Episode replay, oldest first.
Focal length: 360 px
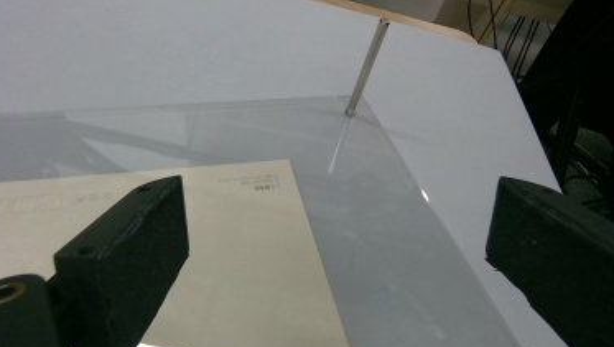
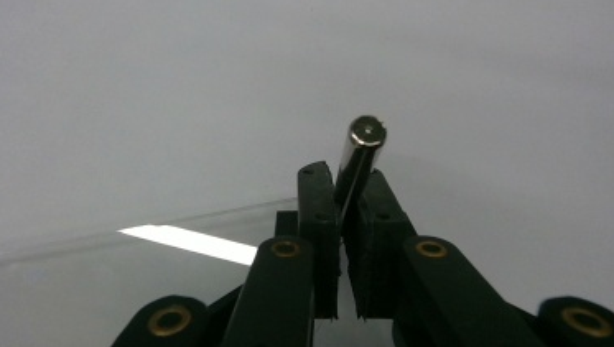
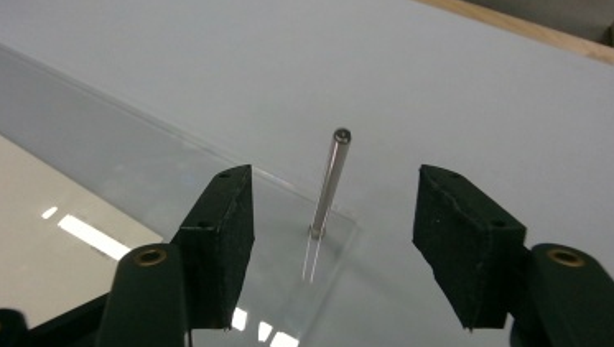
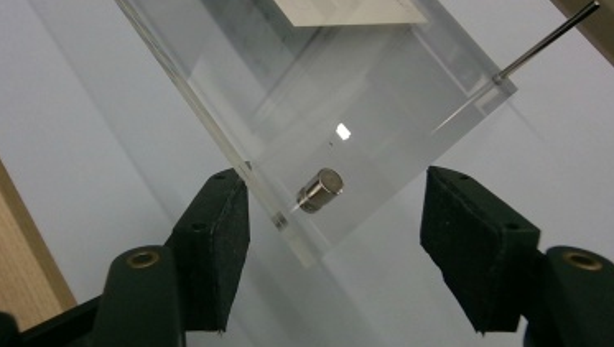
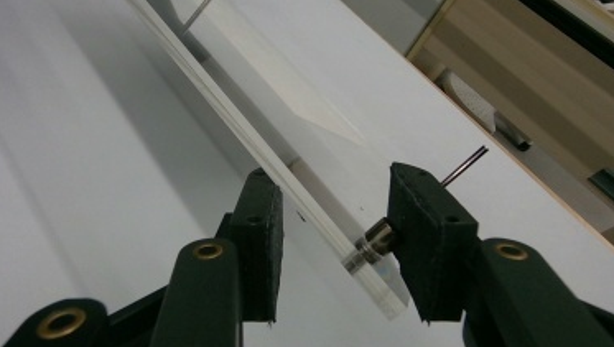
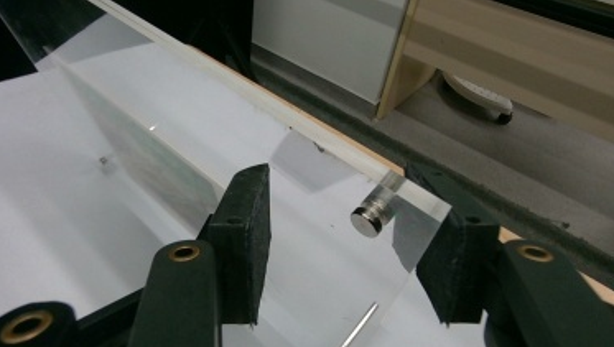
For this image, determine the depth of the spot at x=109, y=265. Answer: Close to 0.306 m.
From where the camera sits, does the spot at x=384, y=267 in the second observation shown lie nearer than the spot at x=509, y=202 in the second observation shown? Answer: Yes
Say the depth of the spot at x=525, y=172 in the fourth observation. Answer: 0.219 m.
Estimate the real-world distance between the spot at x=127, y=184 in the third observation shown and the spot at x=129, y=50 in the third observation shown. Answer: 0.108 m or so.
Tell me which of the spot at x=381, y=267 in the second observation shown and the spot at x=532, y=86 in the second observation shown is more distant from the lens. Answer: The spot at x=532, y=86 in the second observation shown, I'd say.
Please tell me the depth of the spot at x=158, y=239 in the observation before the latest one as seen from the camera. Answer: Estimated at 0.188 m.
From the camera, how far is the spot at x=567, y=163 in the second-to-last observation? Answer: 1.268 m.
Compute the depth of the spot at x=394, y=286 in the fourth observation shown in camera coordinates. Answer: Somewhere near 0.155 m.
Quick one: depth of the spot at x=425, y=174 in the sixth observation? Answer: Roughly 0.094 m.
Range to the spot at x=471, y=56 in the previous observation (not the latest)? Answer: Maybe 1.358 m.
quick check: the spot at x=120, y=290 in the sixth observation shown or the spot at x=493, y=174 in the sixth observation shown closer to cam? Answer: The spot at x=120, y=290 in the sixth observation shown, by the look of it.
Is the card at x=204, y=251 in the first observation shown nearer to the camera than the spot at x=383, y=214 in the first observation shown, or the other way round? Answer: That would be the card at x=204, y=251 in the first observation shown.
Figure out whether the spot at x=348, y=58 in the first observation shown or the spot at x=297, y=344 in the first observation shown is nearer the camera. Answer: Pretty sure it's the spot at x=297, y=344 in the first observation shown.
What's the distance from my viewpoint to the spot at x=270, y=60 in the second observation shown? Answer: It's roughly 0.151 m from the lens.
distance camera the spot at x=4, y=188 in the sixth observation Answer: About 0.351 m.
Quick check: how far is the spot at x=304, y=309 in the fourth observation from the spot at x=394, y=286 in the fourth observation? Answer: ~0.042 m
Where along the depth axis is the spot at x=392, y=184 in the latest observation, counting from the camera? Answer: 0.083 m from the camera.
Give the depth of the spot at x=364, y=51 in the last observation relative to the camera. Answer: 1.470 m.
